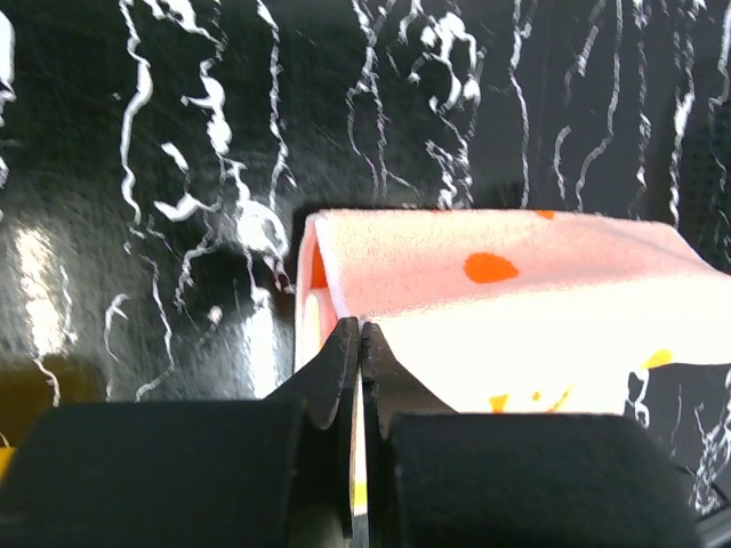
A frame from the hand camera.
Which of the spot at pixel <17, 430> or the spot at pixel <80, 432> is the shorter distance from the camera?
The spot at pixel <80, 432>.
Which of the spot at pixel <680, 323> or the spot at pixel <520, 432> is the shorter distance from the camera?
The spot at pixel <520, 432>.
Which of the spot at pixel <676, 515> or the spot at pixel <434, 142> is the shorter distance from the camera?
The spot at pixel <676, 515>.
